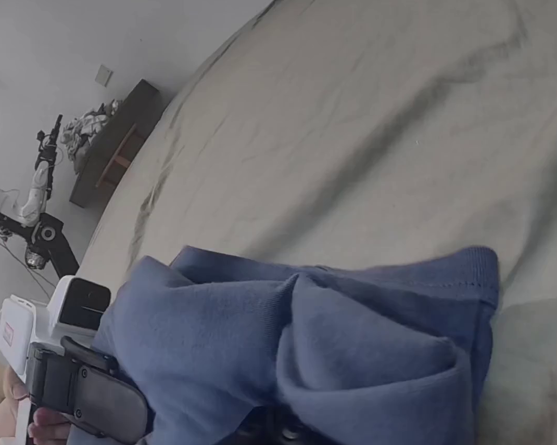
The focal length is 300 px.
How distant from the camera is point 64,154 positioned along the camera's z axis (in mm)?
1829

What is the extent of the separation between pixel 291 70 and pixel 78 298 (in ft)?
1.028

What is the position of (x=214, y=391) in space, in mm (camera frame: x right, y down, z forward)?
(-24, 61, 94)

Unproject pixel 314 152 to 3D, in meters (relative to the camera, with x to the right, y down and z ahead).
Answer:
(0.022, -0.045, 0.188)

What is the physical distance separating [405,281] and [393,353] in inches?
1.17

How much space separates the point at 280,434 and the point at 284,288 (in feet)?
0.160

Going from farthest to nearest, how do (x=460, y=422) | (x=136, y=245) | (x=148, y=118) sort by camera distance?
1. (x=148, y=118)
2. (x=136, y=245)
3. (x=460, y=422)

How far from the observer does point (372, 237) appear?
12.1 cm

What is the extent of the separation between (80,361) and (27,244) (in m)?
1.742

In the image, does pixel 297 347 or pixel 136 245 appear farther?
pixel 136 245

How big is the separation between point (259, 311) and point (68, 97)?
2.548 metres

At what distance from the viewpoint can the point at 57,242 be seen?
1375 millimetres

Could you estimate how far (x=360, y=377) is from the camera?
0.075 metres

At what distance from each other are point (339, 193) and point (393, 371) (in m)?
0.097

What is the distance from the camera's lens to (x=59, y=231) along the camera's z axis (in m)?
1.388

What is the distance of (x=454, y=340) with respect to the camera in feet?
0.245

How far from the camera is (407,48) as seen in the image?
0.604 feet

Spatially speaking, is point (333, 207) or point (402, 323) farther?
point (333, 207)

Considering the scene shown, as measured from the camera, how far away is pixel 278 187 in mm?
195

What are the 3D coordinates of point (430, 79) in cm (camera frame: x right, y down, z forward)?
(8.6, -8.7, 14.8)

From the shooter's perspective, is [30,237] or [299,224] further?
[30,237]

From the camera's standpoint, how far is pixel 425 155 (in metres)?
0.123

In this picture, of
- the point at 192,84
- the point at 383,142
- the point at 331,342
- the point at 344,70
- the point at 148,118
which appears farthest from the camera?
the point at 148,118
